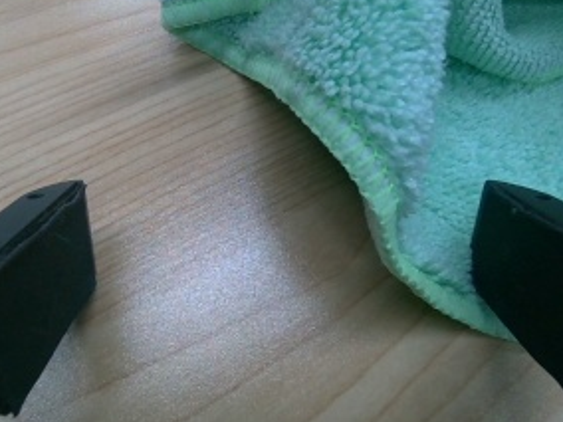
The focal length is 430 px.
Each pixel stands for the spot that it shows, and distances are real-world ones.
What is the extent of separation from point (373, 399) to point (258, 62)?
0.082m

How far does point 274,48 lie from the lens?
3.91 inches

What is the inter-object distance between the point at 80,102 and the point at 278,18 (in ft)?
0.194

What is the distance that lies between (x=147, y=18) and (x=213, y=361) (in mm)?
103

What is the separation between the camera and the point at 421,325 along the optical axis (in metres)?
0.098

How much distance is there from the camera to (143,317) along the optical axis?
0.309ft

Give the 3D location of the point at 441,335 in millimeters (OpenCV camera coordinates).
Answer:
(35, 28, 97)

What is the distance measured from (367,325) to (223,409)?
36mm

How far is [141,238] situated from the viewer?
0.332ft

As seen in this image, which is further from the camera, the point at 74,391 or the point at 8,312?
the point at 74,391

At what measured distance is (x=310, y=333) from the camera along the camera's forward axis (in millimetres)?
95

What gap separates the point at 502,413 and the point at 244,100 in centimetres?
9.6

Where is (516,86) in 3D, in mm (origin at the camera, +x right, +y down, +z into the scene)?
(62, -33, 117)

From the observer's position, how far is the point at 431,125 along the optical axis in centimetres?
8.1

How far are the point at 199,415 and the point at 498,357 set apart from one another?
65 mm

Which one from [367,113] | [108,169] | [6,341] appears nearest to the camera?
[6,341]

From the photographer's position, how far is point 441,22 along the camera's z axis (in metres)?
0.084

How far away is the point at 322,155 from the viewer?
0.114 meters

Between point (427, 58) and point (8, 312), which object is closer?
point (8, 312)

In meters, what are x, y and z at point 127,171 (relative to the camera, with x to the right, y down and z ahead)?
(-0.040, -0.010, 0.108)

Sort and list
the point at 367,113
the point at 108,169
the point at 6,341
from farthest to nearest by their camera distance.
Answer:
the point at 108,169
the point at 367,113
the point at 6,341

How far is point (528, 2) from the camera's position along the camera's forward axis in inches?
5.01

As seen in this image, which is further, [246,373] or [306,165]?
[306,165]
